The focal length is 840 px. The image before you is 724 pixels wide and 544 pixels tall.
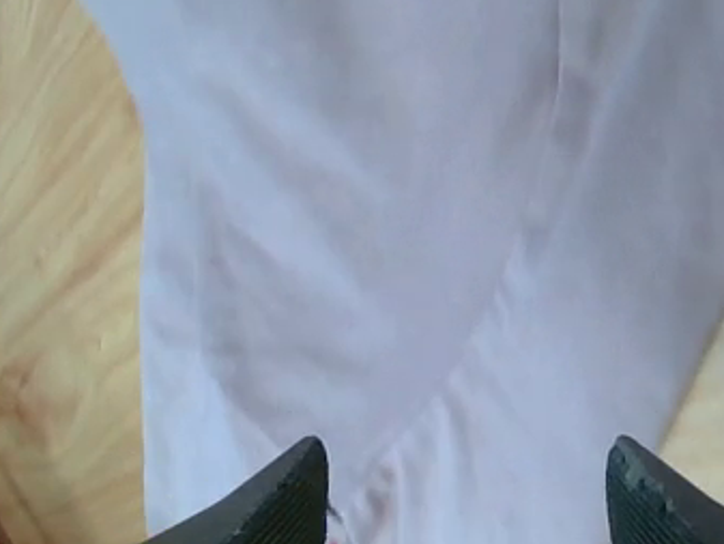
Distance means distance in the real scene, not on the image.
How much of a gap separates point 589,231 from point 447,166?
0.046 metres

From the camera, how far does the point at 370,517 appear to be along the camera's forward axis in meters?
0.326

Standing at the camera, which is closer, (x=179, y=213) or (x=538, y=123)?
(x=538, y=123)

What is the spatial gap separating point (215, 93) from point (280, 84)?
0.035 meters

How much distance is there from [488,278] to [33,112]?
0.258 m

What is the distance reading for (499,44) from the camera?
0.227m

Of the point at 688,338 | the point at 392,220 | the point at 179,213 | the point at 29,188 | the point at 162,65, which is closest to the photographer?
the point at 688,338

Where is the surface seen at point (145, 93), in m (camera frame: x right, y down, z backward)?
(-0.084, -0.069, -0.347)

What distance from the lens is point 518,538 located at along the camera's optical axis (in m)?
0.279

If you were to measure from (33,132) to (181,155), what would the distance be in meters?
0.110

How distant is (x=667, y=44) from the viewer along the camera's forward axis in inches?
7.82

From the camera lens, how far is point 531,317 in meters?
0.244

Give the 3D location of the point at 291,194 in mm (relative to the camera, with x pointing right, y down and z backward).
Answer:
(-25, -27, -310)

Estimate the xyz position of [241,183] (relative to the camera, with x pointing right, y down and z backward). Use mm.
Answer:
(-44, -33, -326)

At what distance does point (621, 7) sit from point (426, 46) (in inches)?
2.35

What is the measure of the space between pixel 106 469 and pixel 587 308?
36.0cm

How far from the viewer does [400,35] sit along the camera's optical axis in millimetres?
250

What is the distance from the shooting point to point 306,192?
30.4 cm

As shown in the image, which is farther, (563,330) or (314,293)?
(314,293)

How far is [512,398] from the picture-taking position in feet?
0.850

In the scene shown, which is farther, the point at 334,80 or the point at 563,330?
the point at 334,80

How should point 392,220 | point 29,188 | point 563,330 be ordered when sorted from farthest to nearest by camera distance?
point 29,188 → point 392,220 → point 563,330

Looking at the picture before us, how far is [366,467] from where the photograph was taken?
0.316m
